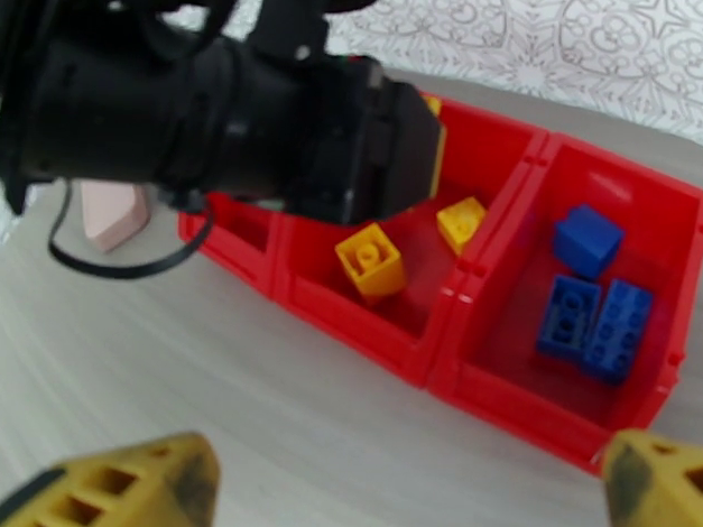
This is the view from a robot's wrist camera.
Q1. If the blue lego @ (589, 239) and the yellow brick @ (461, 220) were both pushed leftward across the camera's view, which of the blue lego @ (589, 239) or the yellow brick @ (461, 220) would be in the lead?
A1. The yellow brick.

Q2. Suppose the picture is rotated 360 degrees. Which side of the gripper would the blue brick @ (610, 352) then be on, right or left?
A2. Right.

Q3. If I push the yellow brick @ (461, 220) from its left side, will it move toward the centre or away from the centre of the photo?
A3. Away from the centre.

